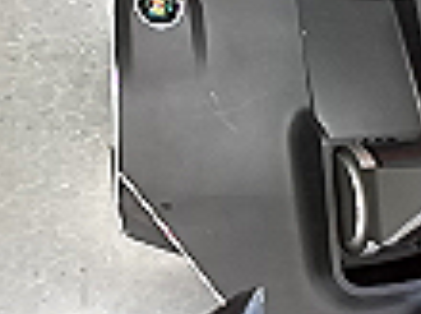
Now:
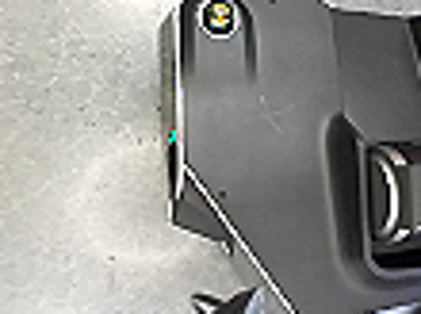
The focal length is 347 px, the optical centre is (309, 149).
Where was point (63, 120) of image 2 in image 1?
[25, 127]
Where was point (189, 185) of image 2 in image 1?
[127, 195]
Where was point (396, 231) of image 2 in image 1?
[365, 244]
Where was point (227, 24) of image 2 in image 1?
[170, 12]
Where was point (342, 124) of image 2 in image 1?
[307, 121]
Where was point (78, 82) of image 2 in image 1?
[40, 86]
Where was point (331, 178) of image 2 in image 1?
[295, 182]
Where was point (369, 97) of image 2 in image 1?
[345, 88]
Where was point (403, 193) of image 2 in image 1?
[370, 200]
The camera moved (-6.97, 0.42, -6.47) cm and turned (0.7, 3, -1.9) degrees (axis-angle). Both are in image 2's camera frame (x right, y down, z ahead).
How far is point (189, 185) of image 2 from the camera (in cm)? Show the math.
In image 1: (127, 195)
Lens distortion: small
With the camera's turn undone = (127, 195) rotated by (-0.7, -3, 1.9) degrees = (101, 194)
Disparity in x = 101 - 189 = -88 px
Pixels from centre = 101 - 309 = -208 px
Depth = (focal length × move right - pixels from centre × move ahead) / disparity = (347 × (-6.97) - (-208) × (-6.47)) / (-88) = (-2418.59 - 1345.76) / (-88) = -3764.35 / (-88) = 42.8 cm
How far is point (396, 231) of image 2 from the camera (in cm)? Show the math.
In image 1: (365, 244)
Lens distortion: small
With the camera's turn undone = (365, 244) rotated by (-0.7, -3, 1.9) degrees = (343, 249)
Disparity in x = 343 - 396 = -53 px
Pixels from centre = 343 - 309 = 34 px
Depth = (focal length × move right - pixels from centre × move ahead) / disparity = (347 × (-6.97) - 34 × (-6.47)) / (-53) = (-2418.59 - (-219.98)) / (-53) = -2198.61 / (-53) = 41.5 cm
